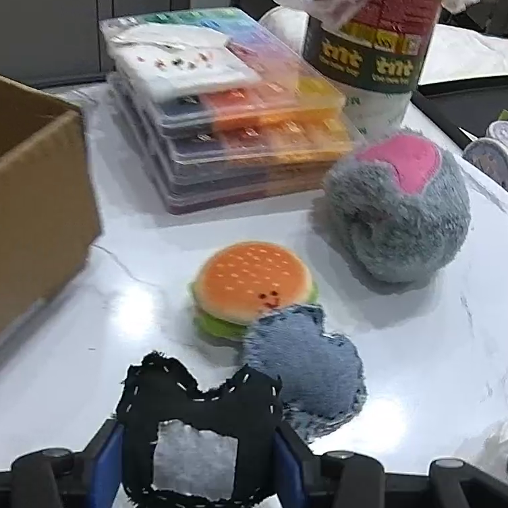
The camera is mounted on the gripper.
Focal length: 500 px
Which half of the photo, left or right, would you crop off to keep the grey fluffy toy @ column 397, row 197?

left

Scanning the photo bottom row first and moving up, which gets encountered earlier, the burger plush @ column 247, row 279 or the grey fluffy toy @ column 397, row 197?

the burger plush

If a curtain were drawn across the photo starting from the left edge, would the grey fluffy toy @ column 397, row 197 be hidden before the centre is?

no

